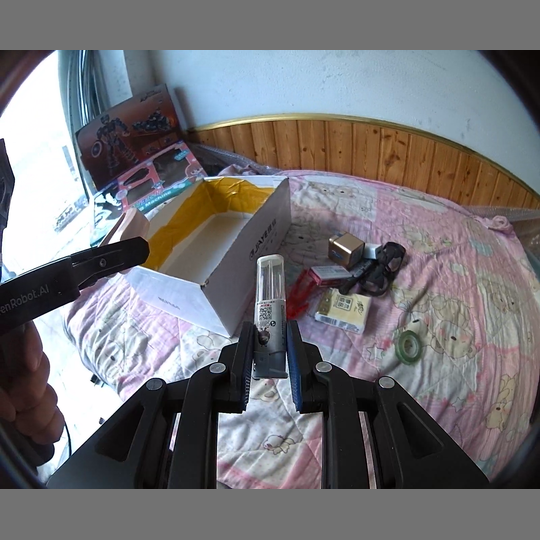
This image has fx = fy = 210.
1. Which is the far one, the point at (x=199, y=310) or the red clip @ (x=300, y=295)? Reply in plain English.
When the point at (x=199, y=310) and the red clip @ (x=300, y=295) are compared by camera distance, the farther is the red clip @ (x=300, y=295).
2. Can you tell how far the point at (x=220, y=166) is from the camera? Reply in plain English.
The point at (x=220, y=166) has a depth from the camera of 77.6cm.
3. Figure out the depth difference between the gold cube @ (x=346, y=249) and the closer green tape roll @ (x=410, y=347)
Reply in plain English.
Relative to the camera, the gold cube @ (x=346, y=249) is deeper than the green tape roll @ (x=410, y=347) by 9.8cm.
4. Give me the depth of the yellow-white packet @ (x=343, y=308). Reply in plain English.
The camera is separated from the yellow-white packet @ (x=343, y=308) by 28.4cm.
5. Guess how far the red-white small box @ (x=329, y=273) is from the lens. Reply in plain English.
The scene depth at the red-white small box @ (x=329, y=273) is 32.7cm.
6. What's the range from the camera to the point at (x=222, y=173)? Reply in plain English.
From the look of it, the point at (x=222, y=173) is 65.6cm from the camera.
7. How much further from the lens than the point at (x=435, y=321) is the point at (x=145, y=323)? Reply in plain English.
In this image, the point at (x=145, y=323) is behind the point at (x=435, y=321) by roughly 7.9cm.
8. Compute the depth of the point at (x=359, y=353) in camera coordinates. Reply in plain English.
From the look of it, the point at (x=359, y=353) is 25.7cm from the camera.
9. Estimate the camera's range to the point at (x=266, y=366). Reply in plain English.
The point at (x=266, y=366) sits 10.4cm from the camera.
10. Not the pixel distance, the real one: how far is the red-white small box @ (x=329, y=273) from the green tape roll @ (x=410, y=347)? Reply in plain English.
The direct distance between the red-white small box @ (x=329, y=273) and the green tape roll @ (x=410, y=347) works out to 17.9cm.
